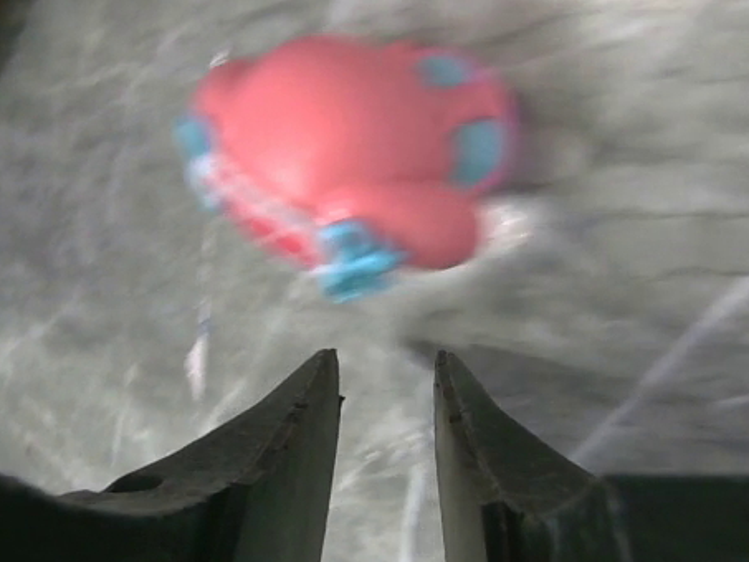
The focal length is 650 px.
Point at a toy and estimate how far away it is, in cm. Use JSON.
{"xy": [346, 159], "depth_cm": 9.8}
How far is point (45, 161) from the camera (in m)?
0.217
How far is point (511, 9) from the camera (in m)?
0.130
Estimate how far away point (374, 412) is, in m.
0.176
